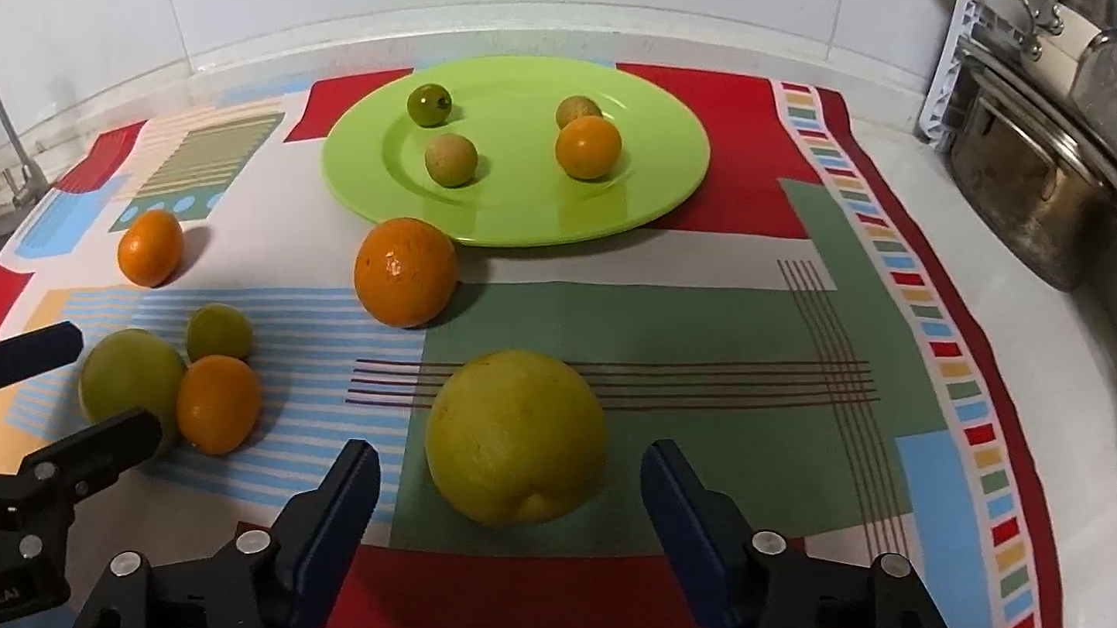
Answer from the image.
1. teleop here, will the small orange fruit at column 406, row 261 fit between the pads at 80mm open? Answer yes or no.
Yes.
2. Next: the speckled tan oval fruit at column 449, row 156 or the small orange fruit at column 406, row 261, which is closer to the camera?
small orange fruit
